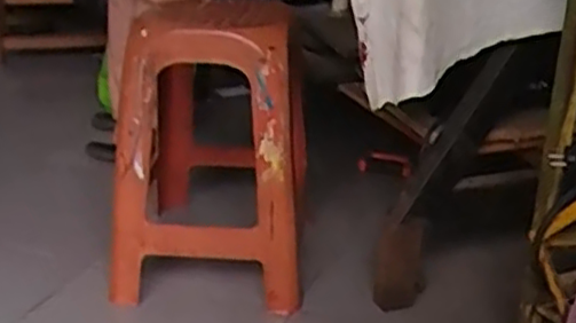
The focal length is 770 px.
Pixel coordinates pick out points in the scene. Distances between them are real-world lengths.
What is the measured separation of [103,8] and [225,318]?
1.32m

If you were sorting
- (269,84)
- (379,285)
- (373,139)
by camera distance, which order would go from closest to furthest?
(269,84), (379,285), (373,139)

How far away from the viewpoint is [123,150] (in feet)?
4.07

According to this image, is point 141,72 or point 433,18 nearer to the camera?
point 433,18

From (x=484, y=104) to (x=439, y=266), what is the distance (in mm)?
313

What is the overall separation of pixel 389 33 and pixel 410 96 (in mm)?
99

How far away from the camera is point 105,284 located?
4.292 feet

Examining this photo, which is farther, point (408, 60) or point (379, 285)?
point (379, 285)

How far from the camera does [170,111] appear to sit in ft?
5.20

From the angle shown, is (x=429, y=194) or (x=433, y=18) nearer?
(x=433, y=18)

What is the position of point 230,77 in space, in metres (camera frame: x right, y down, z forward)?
(-0.196, -0.288, 2.646)

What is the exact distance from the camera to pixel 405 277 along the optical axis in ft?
4.18

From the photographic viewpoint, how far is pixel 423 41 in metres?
1.02

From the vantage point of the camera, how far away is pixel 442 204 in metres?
1.28

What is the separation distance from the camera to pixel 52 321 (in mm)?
1275

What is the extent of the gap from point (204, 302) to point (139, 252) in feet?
0.48

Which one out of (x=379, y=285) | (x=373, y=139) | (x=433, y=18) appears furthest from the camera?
(x=373, y=139)

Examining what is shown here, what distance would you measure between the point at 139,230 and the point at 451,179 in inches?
20.28

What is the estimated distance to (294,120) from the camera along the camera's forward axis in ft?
4.09

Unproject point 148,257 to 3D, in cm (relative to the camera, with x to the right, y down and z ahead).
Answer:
(-23.1, 15.8, 128.9)

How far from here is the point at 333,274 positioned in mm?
1397

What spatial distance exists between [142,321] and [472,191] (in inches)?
23.44

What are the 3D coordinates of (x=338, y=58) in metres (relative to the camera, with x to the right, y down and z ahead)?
(0.106, -0.216, 1.616)
